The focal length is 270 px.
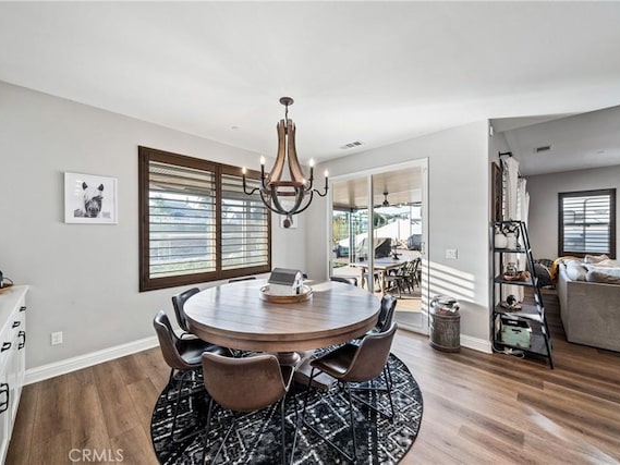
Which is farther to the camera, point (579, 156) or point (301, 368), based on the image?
point (579, 156)

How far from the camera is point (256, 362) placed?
1391 millimetres

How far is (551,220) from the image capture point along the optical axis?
6.57 m

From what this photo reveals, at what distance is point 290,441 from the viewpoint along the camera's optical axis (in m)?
1.80

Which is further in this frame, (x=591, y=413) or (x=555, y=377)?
(x=555, y=377)

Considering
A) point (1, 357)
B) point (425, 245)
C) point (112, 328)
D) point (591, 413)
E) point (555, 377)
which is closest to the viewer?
point (1, 357)

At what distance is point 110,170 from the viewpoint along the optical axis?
3094 mm

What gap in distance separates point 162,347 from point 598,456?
2.87 metres

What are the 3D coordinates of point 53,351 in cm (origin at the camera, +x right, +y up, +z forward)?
(-251, -117, 275)

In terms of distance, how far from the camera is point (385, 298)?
8.03ft

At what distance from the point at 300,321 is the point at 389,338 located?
59cm

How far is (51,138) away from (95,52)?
1.21 meters

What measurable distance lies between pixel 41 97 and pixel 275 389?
344cm

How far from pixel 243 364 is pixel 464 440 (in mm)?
1608

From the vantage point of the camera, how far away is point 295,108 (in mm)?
2935

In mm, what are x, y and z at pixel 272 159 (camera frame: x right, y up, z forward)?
(-635, 1286, 4766)

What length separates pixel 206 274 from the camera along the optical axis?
3.91m

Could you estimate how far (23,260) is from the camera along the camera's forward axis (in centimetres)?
261

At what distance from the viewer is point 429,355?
119 inches

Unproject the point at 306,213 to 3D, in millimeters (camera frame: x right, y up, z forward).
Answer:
(-45, 368, 5347)

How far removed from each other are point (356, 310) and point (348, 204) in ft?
9.89

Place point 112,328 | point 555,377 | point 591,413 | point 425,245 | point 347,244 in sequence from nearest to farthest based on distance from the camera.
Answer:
point 591,413 < point 555,377 < point 112,328 < point 425,245 < point 347,244

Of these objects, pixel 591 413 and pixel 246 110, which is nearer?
pixel 591 413
